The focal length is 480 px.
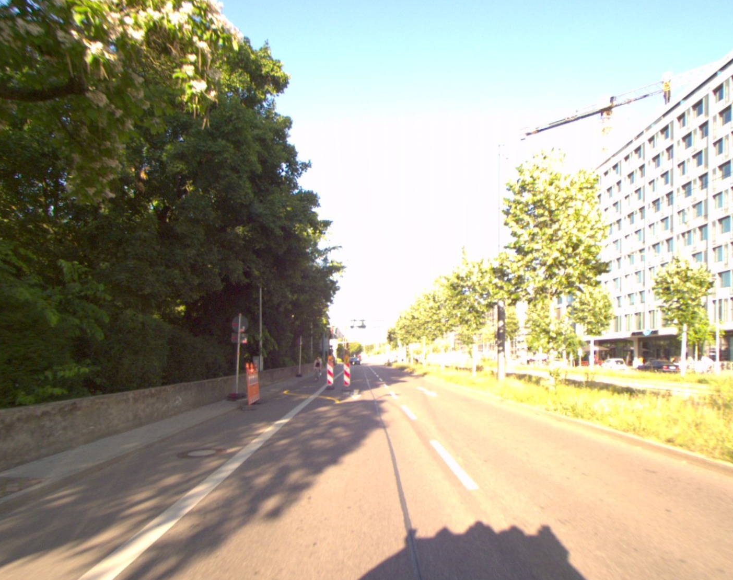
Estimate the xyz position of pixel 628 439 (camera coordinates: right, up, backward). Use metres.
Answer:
(4.43, -2.50, -7.52)

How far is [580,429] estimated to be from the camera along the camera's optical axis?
867 centimetres

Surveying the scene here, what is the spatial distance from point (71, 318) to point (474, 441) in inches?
373

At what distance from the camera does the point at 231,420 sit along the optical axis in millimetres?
12594

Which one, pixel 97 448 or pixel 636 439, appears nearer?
pixel 636 439

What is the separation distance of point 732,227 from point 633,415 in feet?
166

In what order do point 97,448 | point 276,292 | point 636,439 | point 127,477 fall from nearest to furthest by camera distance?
point 127,477
point 636,439
point 97,448
point 276,292

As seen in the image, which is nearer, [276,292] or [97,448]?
[97,448]

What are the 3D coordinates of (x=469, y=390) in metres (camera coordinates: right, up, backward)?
(4.18, -4.04, -18.50)

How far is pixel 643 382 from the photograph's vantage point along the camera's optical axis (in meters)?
22.3

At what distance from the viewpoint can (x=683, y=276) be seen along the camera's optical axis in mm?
24524

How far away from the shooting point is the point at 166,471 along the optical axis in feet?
23.2

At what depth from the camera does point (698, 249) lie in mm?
52606

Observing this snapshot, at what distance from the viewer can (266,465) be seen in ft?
23.8

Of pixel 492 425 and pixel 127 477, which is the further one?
pixel 492 425

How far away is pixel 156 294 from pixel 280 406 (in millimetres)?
5166

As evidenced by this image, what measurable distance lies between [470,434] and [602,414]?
2920 millimetres

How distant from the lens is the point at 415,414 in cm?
1259

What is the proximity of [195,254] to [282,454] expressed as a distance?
9768mm

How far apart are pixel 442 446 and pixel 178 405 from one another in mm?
7439

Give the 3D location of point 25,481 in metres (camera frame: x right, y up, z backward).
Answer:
(-4.52, -2.56, -6.25)

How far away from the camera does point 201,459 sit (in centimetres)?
781

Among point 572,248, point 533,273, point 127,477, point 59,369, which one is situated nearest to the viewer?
point 127,477
